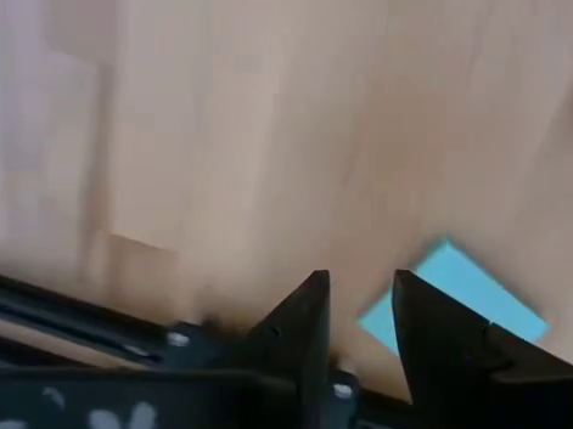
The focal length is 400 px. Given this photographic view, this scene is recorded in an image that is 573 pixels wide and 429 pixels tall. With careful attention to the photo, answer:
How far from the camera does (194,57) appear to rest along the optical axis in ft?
0.734

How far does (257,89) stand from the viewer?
221 millimetres

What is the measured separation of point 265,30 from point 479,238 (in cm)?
16.4

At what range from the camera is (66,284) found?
0.942 feet

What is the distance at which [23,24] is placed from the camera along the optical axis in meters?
0.240

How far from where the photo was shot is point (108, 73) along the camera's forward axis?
237mm

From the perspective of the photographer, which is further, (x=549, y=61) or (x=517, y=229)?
(x=517, y=229)

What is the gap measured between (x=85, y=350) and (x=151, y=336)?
0.055 metres

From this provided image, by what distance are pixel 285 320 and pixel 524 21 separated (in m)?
0.196

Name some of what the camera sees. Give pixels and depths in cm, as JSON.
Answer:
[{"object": "notepad", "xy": [477, 289], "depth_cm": 21.5}]

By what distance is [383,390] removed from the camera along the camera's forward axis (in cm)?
25.6

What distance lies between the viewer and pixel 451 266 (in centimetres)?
21.4

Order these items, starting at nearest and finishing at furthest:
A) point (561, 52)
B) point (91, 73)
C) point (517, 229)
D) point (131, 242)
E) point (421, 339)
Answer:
point (421, 339) < point (561, 52) < point (517, 229) < point (91, 73) < point (131, 242)

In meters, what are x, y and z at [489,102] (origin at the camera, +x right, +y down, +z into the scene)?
(0.105, -0.058, 0.196)

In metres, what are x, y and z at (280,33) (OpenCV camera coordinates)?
(-0.003, -0.096, 0.210)

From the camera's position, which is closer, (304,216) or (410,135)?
(410,135)

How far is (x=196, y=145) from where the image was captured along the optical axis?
0.779ft
